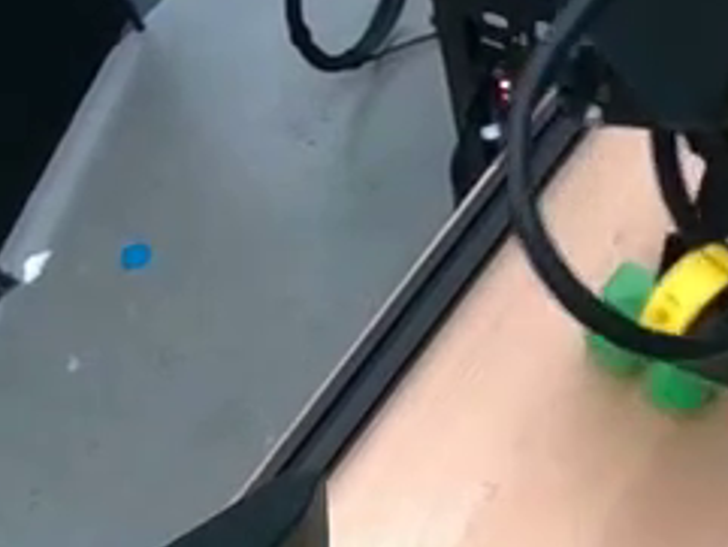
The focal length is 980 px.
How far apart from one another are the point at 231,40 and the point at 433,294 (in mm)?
1378

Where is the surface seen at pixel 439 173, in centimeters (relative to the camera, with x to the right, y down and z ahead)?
(11.9, -15.1, 151.2)

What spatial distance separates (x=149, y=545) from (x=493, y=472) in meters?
1.011

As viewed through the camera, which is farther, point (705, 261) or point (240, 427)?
point (240, 427)

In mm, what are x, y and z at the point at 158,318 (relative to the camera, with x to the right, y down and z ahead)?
(-301, 70, 1496)

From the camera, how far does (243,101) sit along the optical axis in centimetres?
167.0

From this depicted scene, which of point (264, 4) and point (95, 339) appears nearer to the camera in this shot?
point (95, 339)

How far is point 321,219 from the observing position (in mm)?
1520

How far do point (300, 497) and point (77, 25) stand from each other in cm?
167.0

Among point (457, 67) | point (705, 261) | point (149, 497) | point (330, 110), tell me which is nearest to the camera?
point (705, 261)

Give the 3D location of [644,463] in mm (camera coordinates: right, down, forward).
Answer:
(120, 81, 403)

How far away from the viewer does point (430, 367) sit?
0.444 m

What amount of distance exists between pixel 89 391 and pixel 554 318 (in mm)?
1134

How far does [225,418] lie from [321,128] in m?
0.501

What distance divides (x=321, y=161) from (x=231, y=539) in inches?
59.02

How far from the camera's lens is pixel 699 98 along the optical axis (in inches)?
8.43

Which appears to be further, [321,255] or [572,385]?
[321,255]

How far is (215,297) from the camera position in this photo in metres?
1.493

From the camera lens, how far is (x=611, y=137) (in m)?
0.485

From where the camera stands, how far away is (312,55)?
1.512m

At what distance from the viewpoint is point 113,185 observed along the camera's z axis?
5.369 feet

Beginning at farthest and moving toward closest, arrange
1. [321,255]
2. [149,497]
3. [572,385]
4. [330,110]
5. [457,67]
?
1. [330,110]
2. [321,255]
3. [149,497]
4. [457,67]
5. [572,385]

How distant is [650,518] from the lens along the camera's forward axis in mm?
392
